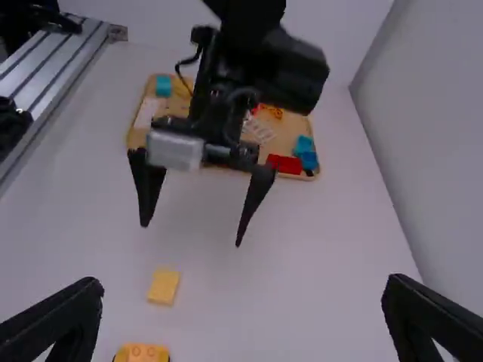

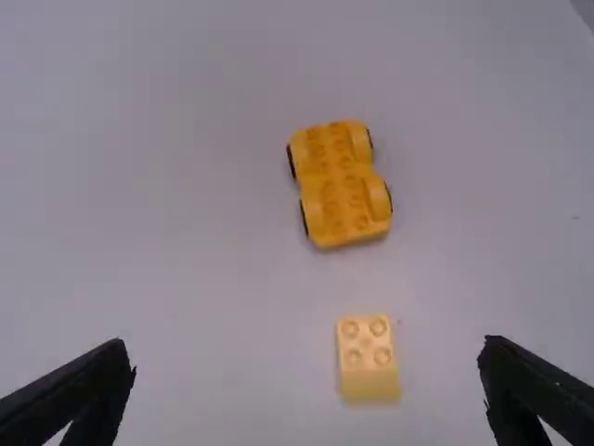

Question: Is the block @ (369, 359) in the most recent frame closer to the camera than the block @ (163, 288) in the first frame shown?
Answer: yes

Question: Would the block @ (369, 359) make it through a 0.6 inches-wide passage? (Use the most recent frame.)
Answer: no

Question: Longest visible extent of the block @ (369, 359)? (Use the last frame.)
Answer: 2.0 inches

